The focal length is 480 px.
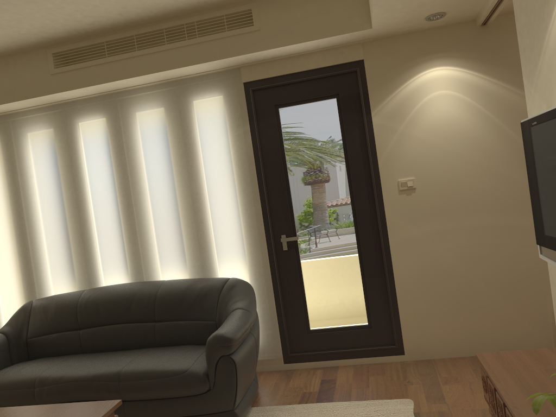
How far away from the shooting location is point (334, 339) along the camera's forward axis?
4.04 meters

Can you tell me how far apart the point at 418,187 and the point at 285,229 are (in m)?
1.14

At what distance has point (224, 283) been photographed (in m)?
3.89

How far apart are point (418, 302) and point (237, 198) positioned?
1.72m

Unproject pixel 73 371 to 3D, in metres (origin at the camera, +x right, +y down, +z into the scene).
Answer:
(-1.44, 1.15, 3.39)

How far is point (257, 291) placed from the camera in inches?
162

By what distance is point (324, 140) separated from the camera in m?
4.01

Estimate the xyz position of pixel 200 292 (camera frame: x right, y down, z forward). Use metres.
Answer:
(-0.62, 0.67, 3.82)

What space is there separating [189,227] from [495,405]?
2748 mm

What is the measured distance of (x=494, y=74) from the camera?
3692 mm

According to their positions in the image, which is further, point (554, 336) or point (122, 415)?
point (554, 336)

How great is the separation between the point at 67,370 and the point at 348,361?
2.16 metres

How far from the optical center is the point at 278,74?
157 inches

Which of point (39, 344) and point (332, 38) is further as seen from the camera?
point (39, 344)

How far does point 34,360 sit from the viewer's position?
3.87 m

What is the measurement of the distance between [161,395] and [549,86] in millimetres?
2939

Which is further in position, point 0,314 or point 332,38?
point 0,314

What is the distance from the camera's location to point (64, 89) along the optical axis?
4.05 meters

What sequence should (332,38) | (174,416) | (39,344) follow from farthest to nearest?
(39,344) → (332,38) → (174,416)

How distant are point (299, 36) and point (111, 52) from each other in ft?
5.54

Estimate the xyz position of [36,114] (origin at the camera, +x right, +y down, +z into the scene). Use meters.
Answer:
(-2.22, -0.87, 4.42)

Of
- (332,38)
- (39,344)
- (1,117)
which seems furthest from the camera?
(1,117)

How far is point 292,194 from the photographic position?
4.09 meters
